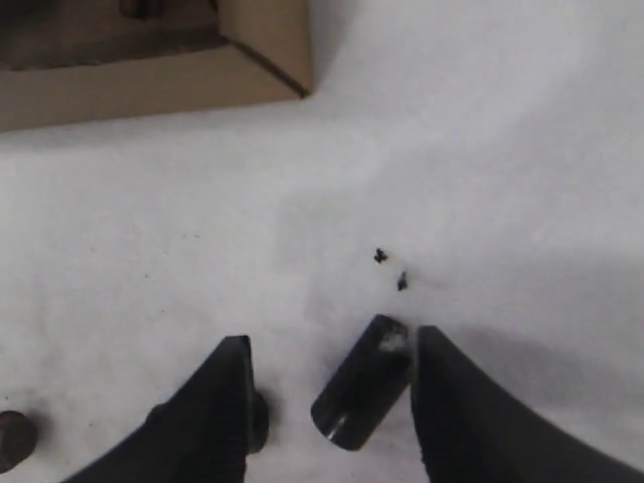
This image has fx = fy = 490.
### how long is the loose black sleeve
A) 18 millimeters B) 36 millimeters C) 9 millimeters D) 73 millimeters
B)

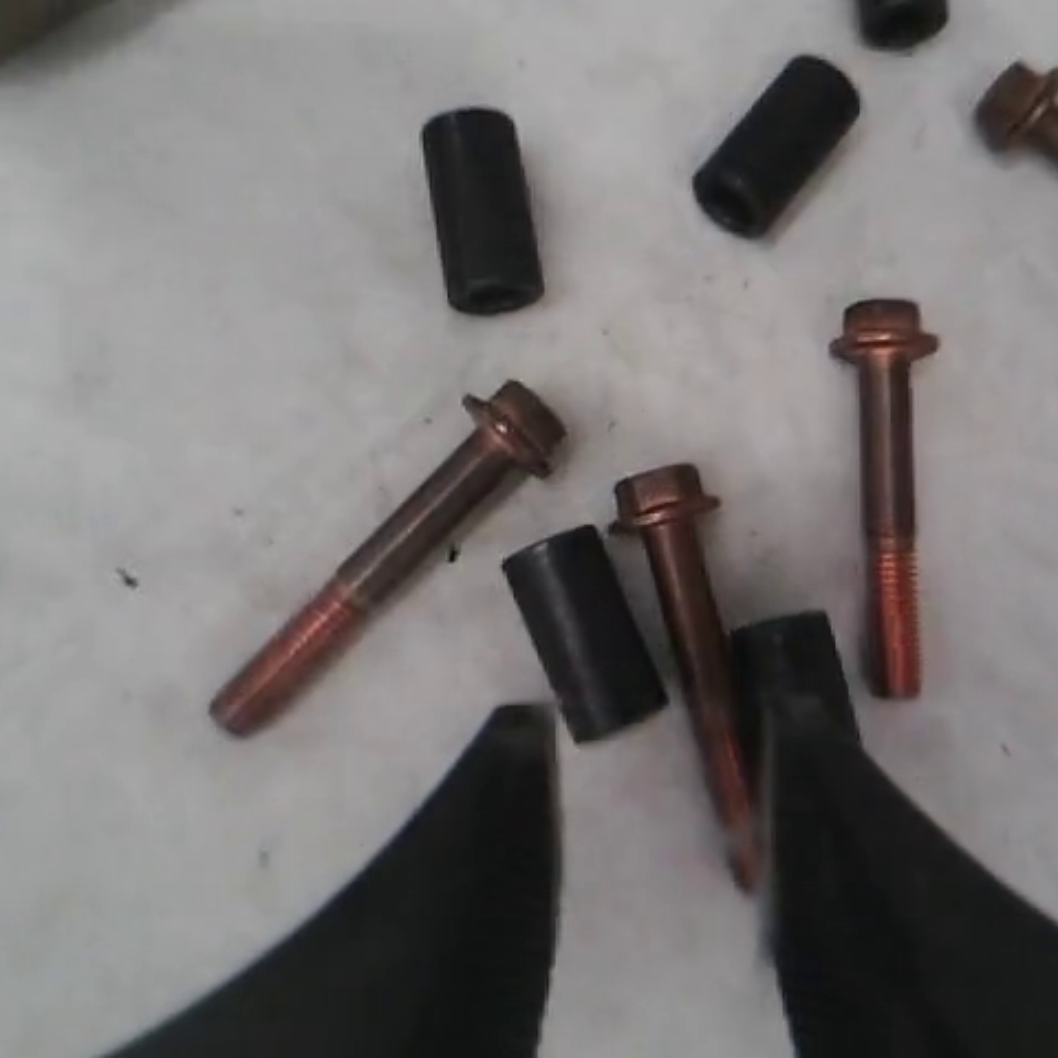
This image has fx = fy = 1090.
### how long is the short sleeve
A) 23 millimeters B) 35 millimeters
B)

